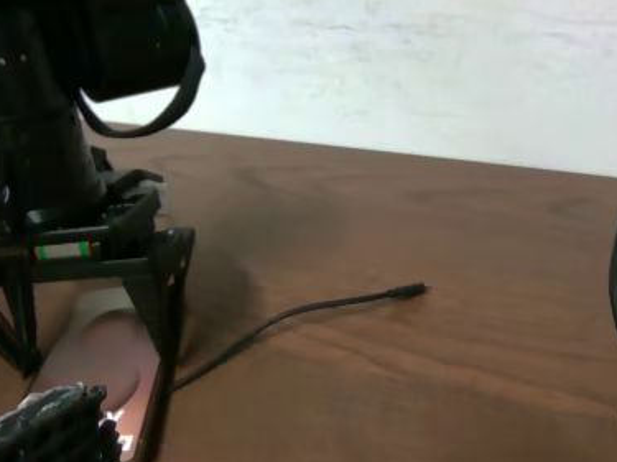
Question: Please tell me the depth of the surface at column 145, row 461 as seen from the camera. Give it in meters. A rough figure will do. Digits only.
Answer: 0.29

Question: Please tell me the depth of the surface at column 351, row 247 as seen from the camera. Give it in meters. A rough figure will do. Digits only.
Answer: 0.45

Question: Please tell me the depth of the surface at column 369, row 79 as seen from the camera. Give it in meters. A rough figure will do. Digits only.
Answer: 0.59

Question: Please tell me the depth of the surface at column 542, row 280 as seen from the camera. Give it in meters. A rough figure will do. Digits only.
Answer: 0.39

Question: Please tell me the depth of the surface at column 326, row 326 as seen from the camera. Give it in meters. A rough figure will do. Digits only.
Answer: 0.37

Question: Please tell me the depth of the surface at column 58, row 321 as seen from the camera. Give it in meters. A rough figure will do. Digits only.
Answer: 0.40

